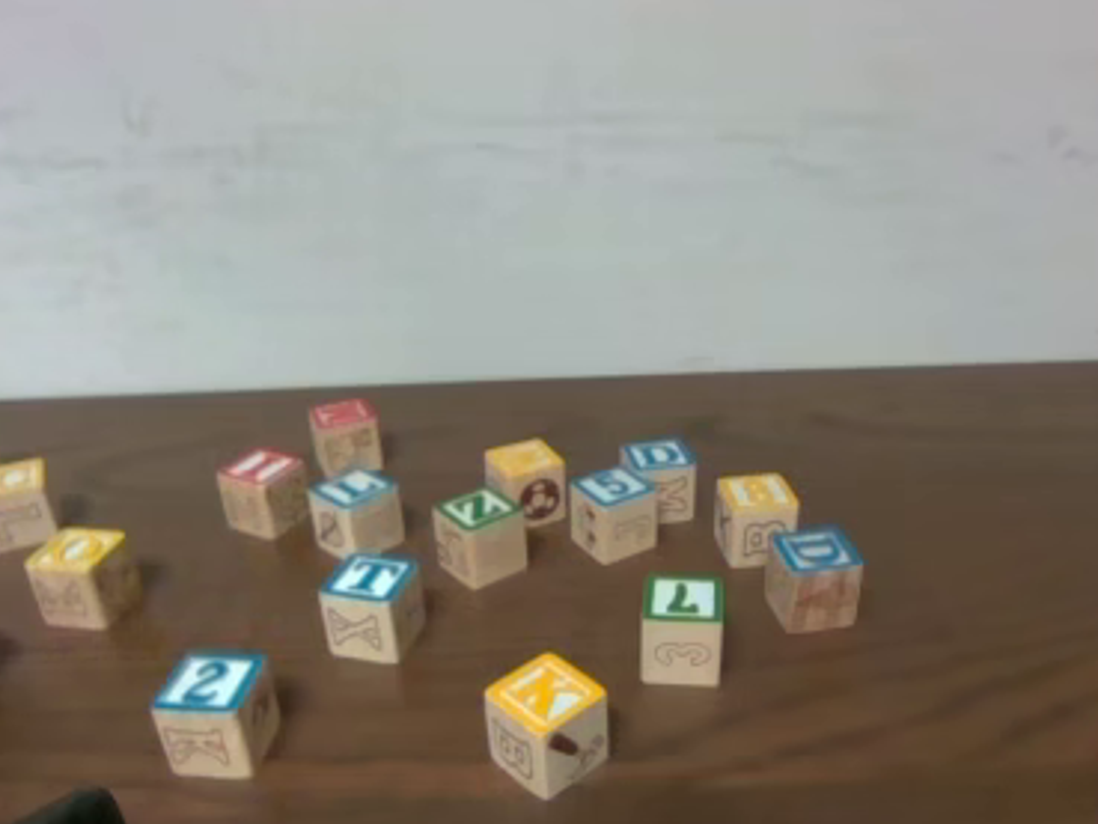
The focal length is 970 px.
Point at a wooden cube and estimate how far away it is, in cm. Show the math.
Location: (549, 748)
Endpoints: (516, 670), (580, 777)
Size in pixels = √((580 - 516)² + (777 - 670)²) = 125 px
True size ≈ 4.1 cm
Depth = focal length × true size / size in pixels = 970 × 4.1 / 125 = 31.8 cm
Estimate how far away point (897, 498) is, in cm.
47.7
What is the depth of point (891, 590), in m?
0.412
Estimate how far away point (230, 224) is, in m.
0.558
